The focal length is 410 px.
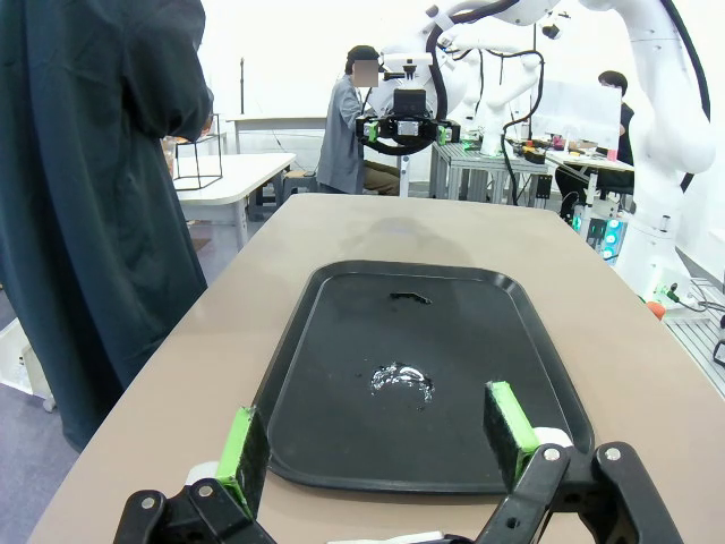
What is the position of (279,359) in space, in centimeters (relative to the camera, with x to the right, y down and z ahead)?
(-7.5, 7.2, 35.4)

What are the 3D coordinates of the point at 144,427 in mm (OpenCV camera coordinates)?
(-177, 120, 284)

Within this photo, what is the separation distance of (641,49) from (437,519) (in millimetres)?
772

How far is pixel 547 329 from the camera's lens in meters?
0.429

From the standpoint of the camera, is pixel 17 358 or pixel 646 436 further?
pixel 17 358

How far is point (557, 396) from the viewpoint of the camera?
12.94 inches

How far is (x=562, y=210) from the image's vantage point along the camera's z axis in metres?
2.685

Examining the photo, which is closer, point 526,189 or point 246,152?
point 526,189

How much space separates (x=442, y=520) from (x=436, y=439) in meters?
0.072

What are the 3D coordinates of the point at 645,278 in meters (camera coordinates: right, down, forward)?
(0.562, -0.001, 0.687)

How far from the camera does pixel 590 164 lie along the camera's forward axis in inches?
84.71

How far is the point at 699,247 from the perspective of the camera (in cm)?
264.2

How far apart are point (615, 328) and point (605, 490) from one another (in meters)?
0.430

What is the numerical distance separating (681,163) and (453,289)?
0.511 metres

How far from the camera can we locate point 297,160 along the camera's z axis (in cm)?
351.5

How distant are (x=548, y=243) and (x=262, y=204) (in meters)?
2.822

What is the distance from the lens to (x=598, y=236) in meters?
2.516

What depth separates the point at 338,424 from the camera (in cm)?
30.4

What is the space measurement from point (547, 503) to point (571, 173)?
9.266ft

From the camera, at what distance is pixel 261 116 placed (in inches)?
131.62

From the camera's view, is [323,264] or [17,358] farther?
[17,358]

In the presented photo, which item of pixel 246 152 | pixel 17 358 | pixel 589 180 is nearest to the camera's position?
pixel 17 358

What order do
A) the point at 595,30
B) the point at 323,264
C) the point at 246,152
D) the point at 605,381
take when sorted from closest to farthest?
1. the point at 605,381
2. the point at 323,264
3. the point at 595,30
4. the point at 246,152
